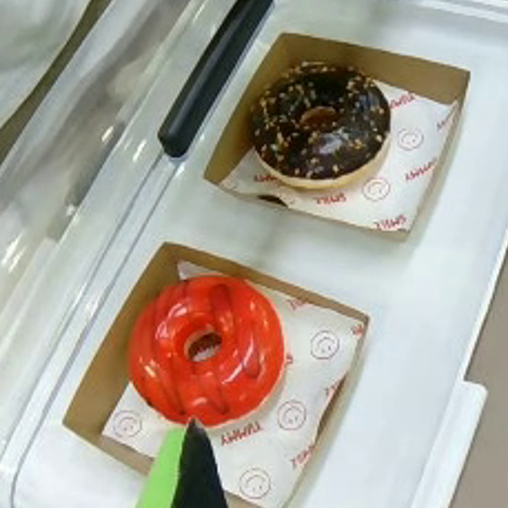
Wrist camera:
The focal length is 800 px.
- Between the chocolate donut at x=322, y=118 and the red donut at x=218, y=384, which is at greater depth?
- the chocolate donut
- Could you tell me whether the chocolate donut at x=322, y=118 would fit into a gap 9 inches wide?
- yes
